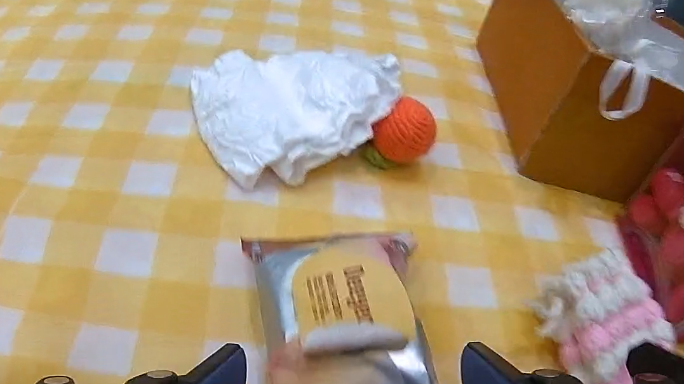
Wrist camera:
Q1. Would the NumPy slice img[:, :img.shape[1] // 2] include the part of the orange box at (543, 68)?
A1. no

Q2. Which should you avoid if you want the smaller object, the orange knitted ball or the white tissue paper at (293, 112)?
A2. the white tissue paper

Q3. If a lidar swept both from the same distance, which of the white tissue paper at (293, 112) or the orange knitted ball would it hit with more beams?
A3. the white tissue paper

